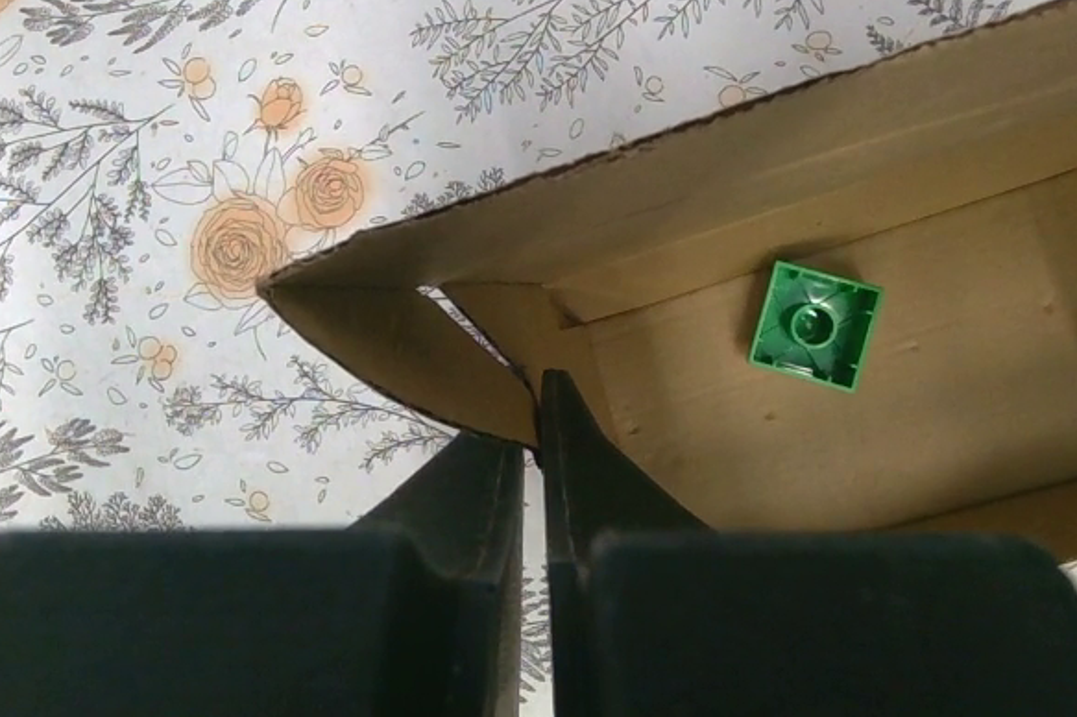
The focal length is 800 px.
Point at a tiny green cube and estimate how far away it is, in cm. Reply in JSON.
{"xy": [817, 315], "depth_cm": 24.0}
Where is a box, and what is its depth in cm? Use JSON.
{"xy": [1007, 176], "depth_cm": 23.1}
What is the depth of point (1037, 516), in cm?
22.8
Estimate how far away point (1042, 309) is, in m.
0.240
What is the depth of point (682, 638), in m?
0.031
